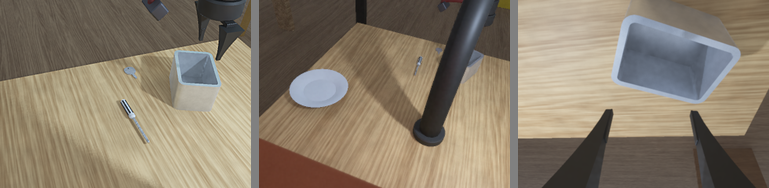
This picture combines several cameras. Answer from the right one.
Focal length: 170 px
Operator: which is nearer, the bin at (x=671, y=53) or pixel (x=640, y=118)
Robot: the bin at (x=671, y=53)
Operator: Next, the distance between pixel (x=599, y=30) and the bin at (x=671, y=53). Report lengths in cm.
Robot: around 10.8 cm
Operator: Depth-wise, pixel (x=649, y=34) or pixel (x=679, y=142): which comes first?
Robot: pixel (x=649, y=34)
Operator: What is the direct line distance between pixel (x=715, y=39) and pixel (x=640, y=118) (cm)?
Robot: around 25.6 cm
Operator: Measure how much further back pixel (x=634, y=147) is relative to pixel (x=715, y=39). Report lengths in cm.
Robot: around 177.0 cm
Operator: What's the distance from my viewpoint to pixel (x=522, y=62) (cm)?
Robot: around 28.8 cm
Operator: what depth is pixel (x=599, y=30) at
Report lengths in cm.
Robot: around 23.6 cm
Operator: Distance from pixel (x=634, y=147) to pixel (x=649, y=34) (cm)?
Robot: around 182.9 cm
